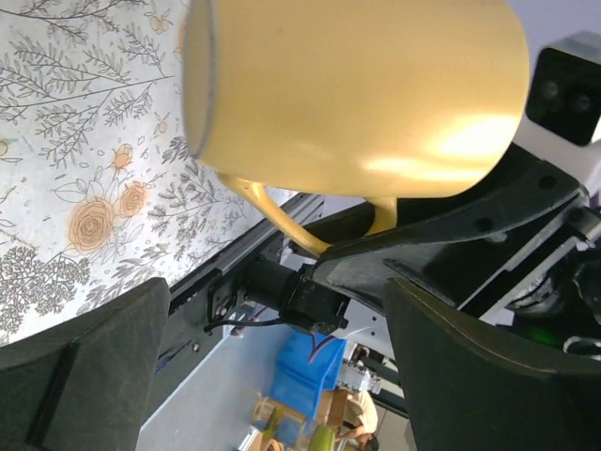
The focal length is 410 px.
Q1. Estimate how far from the lens the surface at [264, 297] is. Measure in meters.
A1. 0.552 metres

Q2. Need to know if the surface at [127, 102] is further from the camera than the surface at [397, 161].
A2. yep

Q3. At what distance from the camera does the surface at [212, 44] appear? Measure in meters.
A3. 0.114 metres

Q4. How far is the surface at [423, 136] from me, looking through this camera? Measure in meters.
A4. 0.132 metres

Q5. the depth at the surface at [515, 115]? Measure in meters.
A5. 0.138 metres

Q6. What distance separates the surface at [143, 347] from the camera? Measure in meters.
A6. 0.119 metres

